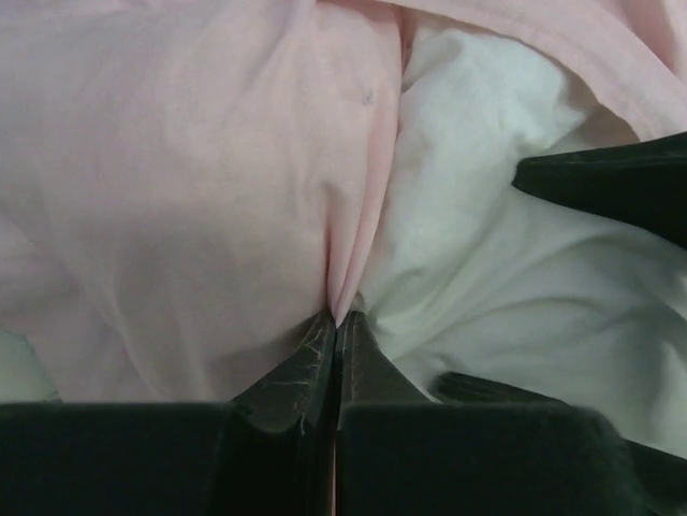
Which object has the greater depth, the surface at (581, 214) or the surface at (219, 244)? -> The surface at (581, 214)
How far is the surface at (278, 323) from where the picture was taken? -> 13.9 centimetres
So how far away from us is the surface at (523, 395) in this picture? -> 13.0 centimetres
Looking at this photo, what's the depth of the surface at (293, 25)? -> 14.0 centimetres
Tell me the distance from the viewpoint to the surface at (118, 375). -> 20.3 centimetres
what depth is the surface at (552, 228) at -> 15.0 centimetres
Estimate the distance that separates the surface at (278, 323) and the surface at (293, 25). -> 8.9 centimetres
